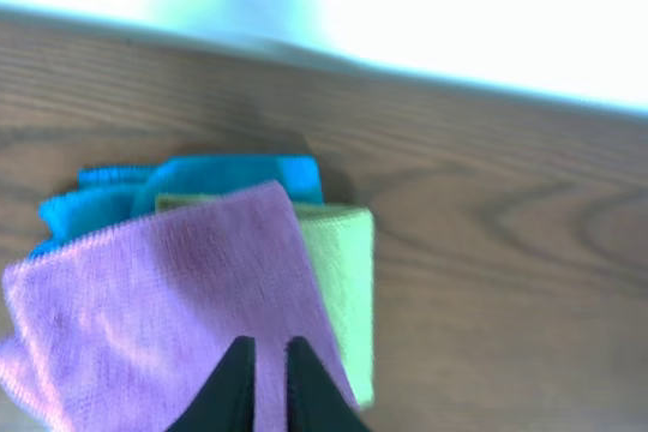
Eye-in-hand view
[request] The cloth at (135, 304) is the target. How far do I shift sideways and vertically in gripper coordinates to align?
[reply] Left by 6.1 centimetres / down by 4.4 centimetres.
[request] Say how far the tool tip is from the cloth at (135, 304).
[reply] 10.5 centimetres.
